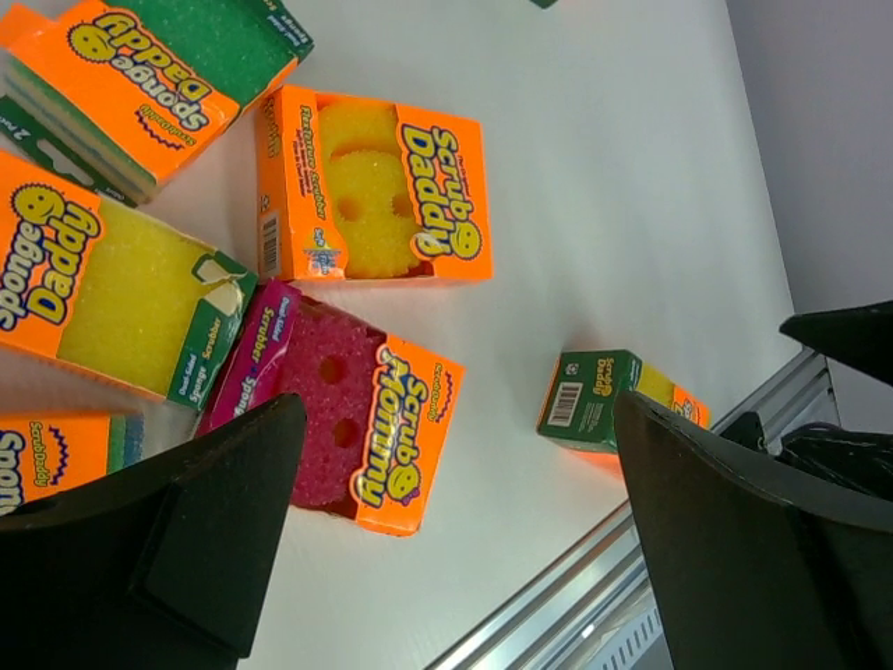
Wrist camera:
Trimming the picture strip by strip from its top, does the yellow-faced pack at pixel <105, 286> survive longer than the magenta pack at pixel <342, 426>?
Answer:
No
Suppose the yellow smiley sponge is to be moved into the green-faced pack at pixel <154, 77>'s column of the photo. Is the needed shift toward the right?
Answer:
No
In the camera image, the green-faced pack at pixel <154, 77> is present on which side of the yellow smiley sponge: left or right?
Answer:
Left
